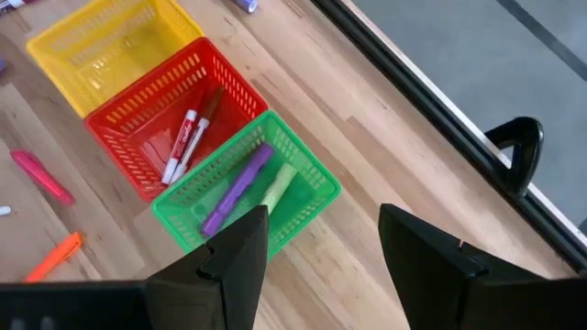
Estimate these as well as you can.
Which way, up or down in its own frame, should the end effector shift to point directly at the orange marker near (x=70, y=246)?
It's down.
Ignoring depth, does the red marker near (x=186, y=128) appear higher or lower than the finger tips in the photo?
In the photo, the red marker near (x=186, y=128) appears higher than the finger tips.
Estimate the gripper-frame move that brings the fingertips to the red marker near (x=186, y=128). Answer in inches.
Measured from the fingertips in gripper coordinates, the red marker near (x=186, y=128) lies 5.5in to the left, 1.0in down and 9.4in forward.
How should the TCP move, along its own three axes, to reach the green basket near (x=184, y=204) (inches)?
It's 5.3in to the left, 3.8in down and 7.4in forward.
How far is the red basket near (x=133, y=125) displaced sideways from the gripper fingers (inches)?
Something like 7.9in to the left.
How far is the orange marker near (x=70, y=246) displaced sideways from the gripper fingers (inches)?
Something like 10.0in to the left.
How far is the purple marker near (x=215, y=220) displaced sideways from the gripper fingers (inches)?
Something like 3.9in to the left.
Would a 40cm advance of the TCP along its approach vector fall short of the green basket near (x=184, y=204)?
No
